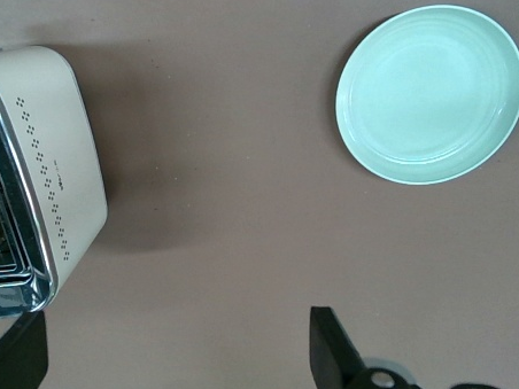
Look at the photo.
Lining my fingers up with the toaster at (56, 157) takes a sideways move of 14.1 cm left.
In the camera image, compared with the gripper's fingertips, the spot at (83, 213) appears higher.
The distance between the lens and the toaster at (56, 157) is 44.1 cm.
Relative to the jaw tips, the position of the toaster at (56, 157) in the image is higher.
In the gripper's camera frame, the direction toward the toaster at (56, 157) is up.
